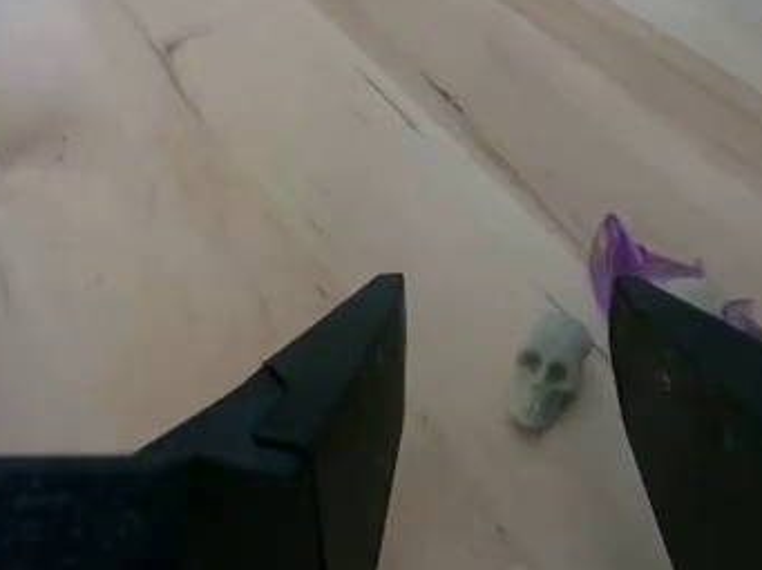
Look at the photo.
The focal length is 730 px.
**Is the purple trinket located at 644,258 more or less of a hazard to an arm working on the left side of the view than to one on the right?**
Less.

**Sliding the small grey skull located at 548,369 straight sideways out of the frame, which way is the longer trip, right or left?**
Left.

